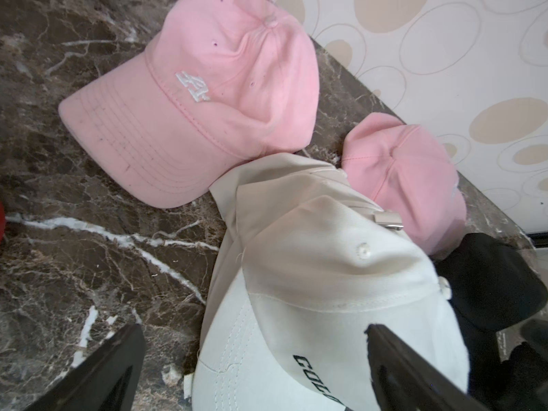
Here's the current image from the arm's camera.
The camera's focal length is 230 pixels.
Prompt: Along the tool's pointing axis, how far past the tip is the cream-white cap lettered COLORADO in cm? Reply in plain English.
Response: It's 4 cm.

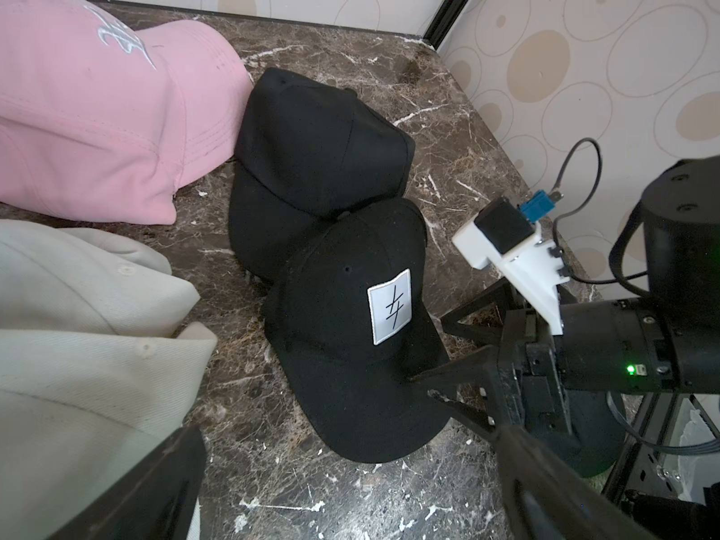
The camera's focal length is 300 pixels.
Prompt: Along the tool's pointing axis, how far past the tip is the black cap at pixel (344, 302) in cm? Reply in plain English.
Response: It's 13 cm.

